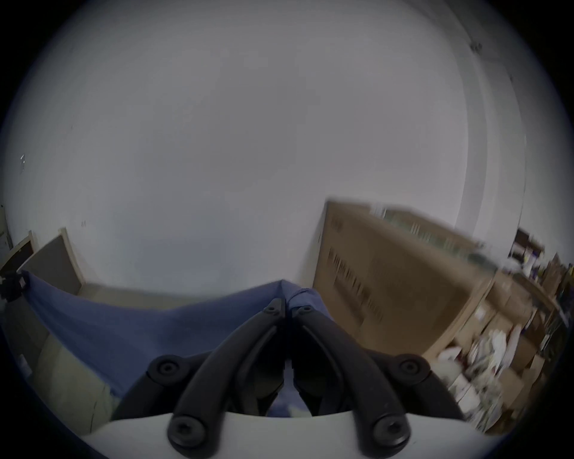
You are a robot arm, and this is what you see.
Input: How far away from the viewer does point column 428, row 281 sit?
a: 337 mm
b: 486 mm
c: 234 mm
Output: c
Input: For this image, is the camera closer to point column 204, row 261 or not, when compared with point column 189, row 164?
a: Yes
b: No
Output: b
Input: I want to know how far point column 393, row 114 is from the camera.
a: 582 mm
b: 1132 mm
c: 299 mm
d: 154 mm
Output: a
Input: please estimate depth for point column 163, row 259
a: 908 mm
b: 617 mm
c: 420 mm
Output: b
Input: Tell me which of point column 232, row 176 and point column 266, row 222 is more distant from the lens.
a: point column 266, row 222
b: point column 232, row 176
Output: a
